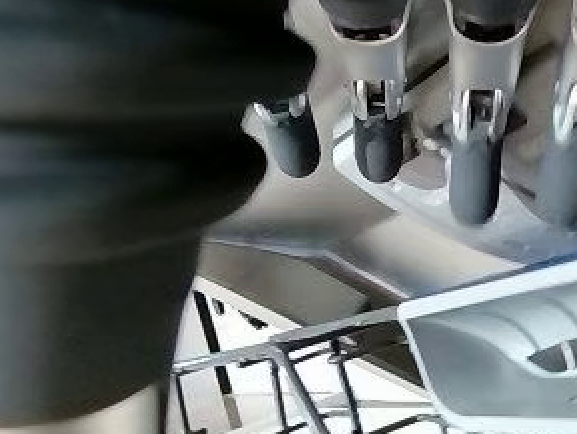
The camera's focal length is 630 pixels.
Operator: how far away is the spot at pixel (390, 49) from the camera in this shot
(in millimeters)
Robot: 152 millimeters
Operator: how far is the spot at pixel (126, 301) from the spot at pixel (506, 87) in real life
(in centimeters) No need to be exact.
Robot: 12 centimeters
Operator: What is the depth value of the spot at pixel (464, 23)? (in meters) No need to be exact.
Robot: 0.14 meters
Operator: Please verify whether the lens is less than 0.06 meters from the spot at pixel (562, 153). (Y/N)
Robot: N
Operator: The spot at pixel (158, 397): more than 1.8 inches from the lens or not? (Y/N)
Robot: Y
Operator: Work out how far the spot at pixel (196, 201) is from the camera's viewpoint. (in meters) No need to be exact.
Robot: 0.06 meters
